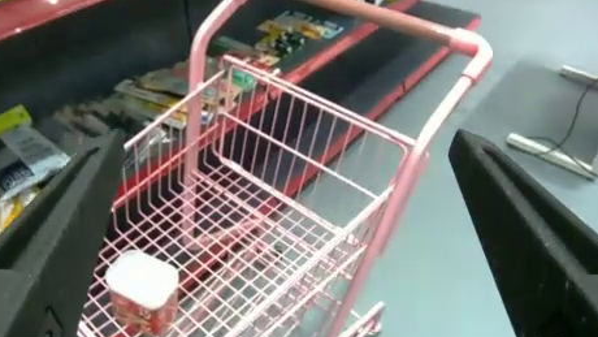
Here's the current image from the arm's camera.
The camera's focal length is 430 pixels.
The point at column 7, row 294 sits 6.8 cm from the camera.
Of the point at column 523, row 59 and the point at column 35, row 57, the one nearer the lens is the point at column 35, row 57.
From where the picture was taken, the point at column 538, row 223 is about 9.7 cm away.
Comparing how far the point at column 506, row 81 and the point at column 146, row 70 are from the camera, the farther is the point at column 506, row 81.
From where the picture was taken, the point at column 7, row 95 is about 85.6 cm away.
